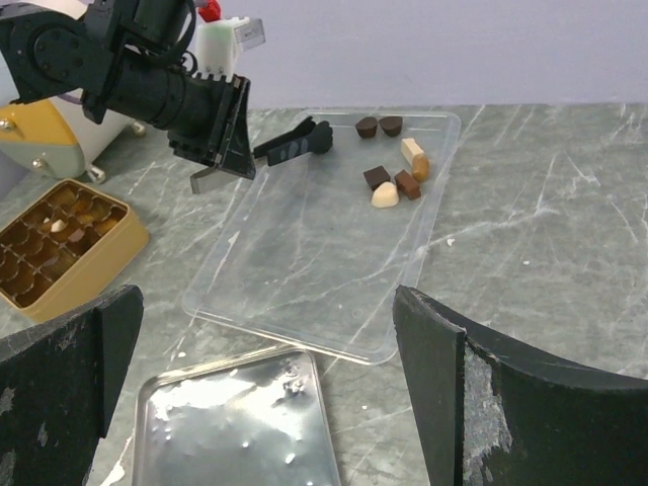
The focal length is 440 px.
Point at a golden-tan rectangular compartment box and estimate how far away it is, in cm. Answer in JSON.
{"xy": [59, 253], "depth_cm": 57.0}
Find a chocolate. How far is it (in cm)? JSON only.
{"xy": [366, 127], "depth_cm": 61.9}
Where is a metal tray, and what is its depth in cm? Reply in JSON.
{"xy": [232, 425], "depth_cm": 40.8}
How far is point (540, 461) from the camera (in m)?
0.07
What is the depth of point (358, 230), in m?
0.52
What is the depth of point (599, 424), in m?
0.05
